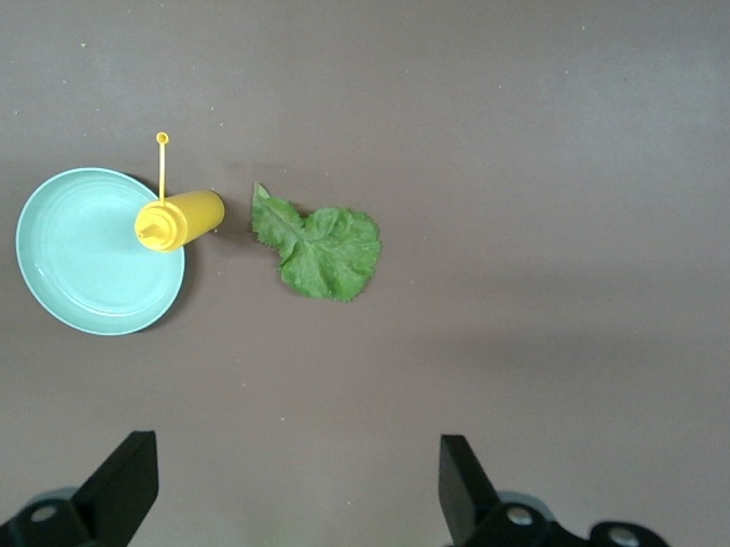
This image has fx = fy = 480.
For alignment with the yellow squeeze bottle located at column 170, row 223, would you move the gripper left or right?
Left.
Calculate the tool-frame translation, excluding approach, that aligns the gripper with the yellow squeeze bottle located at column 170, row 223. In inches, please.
Left 5.1 in, up 2.8 in.
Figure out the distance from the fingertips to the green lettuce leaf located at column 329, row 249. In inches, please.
16.1 in.
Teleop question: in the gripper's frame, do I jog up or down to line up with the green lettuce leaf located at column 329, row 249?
Up.
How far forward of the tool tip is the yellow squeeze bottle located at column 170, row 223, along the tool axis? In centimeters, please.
26.9 cm.
